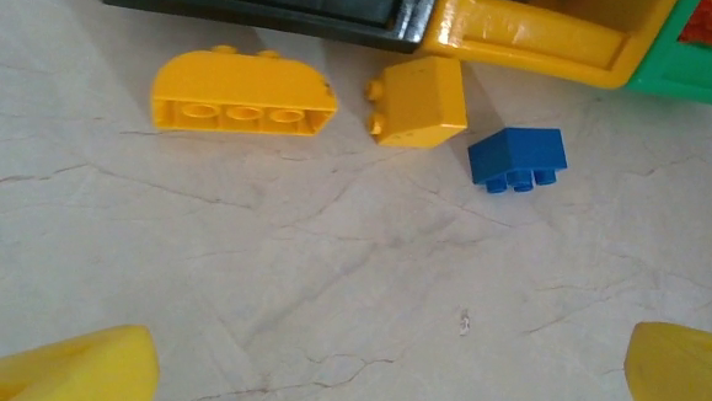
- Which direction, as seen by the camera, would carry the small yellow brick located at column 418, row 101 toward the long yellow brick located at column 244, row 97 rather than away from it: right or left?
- Left
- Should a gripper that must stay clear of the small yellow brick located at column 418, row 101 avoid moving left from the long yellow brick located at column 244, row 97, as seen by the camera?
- No
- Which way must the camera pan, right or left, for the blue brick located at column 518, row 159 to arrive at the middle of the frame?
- Right
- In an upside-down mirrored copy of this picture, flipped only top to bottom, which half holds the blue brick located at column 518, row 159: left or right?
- Right
